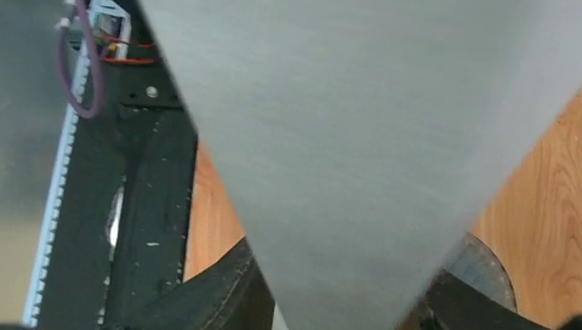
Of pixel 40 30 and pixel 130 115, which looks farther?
pixel 40 30

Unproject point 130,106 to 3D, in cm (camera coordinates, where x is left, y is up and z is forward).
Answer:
(15.9, 5.8, 53.4)

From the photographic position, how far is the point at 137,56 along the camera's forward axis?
555 mm

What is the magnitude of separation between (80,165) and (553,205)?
18.40 inches

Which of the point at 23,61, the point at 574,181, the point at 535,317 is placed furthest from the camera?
the point at 23,61

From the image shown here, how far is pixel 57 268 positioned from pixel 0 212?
0.258 feet

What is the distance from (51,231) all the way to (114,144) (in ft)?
0.320

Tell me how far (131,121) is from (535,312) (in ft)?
1.412

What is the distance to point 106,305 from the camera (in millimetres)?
465

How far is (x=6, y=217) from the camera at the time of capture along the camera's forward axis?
0.494 metres

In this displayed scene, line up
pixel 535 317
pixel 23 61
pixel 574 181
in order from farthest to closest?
pixel 23 61 → pixel 574 181 → pixel 535 317

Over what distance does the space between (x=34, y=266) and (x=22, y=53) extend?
22.6 cm

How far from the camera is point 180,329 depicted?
0.253 ft

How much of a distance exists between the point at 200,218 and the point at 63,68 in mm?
212

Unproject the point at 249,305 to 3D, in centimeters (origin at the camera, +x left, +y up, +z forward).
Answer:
(0.8, -2.7, 10.1)

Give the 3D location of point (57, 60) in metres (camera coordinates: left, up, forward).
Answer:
(0.238, 0.107, 0.553)

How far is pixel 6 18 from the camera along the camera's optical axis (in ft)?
1.891

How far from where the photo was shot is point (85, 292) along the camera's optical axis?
46.8 centimetres

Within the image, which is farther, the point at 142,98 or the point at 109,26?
the point at 109,26

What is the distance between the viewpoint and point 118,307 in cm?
46.5

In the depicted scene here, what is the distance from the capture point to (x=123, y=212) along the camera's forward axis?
49.6cm

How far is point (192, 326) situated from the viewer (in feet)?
0.255

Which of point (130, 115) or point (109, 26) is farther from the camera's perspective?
point (109, 26)
